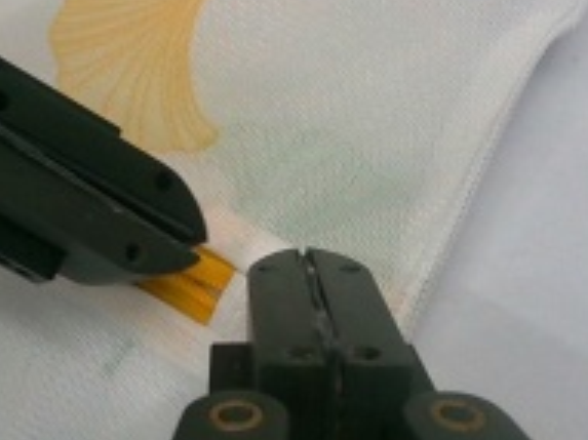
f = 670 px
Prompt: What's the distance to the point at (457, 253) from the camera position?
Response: 110 millimetres.

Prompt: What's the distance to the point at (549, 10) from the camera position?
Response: 130 millimetres.

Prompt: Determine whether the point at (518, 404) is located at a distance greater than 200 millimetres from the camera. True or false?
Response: False.

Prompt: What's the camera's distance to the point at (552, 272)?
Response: 107 millimetres.

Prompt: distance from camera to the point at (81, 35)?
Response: 143 millimetres.

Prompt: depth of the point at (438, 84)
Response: 125 millimetres.

